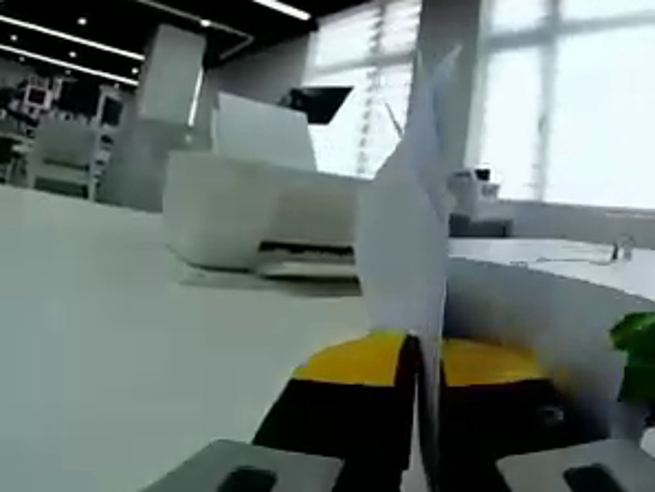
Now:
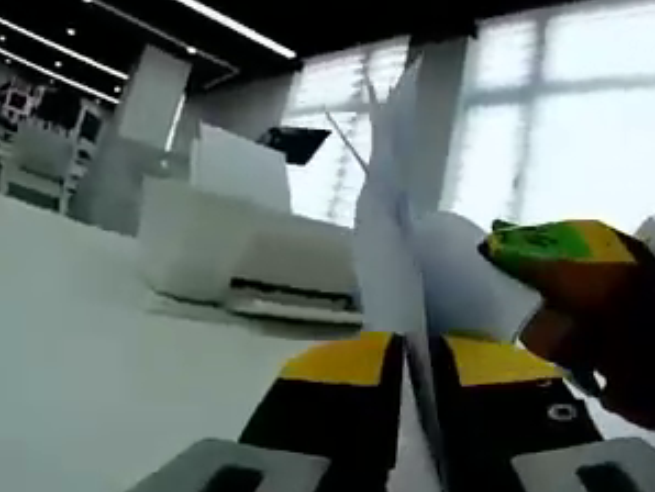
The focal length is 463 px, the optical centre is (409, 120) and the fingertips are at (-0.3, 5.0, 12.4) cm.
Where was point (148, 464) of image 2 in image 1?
[163, 464]
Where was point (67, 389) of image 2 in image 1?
[95, 373]
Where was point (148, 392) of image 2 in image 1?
[178, 366]
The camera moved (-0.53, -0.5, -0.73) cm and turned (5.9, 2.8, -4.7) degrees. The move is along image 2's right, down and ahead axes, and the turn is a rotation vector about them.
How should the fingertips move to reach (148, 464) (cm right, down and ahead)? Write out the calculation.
In image 1: (163, 464)
Lens distortion: too large to triangulate
Depth by eye ≈ 14.3 cm
Right of the camera ≈ -12.1 cm
Down from the camera ≈ 15.9 cm
From the fingertips = (right, down, depth) - fingertips = (-12.1, 15.9, 14.3) - (-0.3, 5.0, 12.4) = (-11.8, 10.9, 1.9) cm
Between the fingers? no
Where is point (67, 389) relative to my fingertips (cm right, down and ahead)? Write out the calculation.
In image 1: (95, 373)
Lens distortion: too large to triangulate
Depth by eye ≈ 17.4 cm
Right of the camera ≈ -19.5 cm
Down from the camera ≈ 15.3 cm
From the fingertips = (right, down, depth) - fingertips = (-19.5, 15.3, 17.4) - (-0.3, 5.0, 12.4) = (-19.2, 10.3, 5.0) cm
Between the fingers? no
